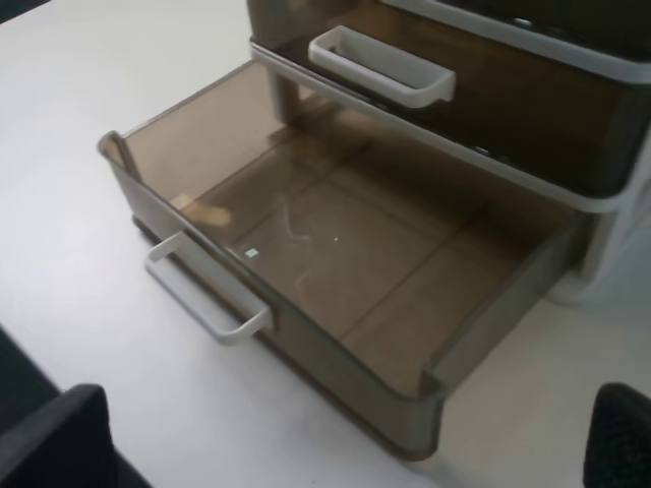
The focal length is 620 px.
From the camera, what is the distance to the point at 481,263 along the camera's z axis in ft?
1.486

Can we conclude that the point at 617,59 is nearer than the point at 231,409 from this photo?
Yes

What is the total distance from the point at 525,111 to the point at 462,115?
0.048 m

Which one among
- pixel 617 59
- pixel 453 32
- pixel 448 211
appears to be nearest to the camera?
pixel 617 59

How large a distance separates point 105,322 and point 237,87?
22.8cm

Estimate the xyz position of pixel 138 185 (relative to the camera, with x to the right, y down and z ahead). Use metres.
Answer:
(-0.137, -0.043, 0.450)

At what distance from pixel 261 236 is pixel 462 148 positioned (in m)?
0.174

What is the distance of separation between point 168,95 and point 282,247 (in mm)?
247

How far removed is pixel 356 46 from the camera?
429 millimetres

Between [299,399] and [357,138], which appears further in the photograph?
[357,138]

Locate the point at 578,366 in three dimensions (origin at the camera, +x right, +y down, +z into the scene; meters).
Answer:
(0.163, 0.079, 0.406)

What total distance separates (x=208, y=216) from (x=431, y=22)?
238 mm

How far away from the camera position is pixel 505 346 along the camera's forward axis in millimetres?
419

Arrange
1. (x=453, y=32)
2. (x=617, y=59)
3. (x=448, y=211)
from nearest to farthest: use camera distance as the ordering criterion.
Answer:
(x=617, y=59)
(x=453, y=32)
(x=448, y=211)

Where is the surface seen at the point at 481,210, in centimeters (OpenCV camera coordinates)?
(12.0, -2.7, 48.4)

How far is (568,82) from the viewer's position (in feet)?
1.115

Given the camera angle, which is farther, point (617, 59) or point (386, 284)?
point (386, 284)

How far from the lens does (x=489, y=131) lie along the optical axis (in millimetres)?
399

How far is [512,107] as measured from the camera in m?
0.377

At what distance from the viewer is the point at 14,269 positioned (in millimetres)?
503

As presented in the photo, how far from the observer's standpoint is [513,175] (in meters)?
0.390

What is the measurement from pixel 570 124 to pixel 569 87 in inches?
0.83

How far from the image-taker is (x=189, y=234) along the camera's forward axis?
42.1cm
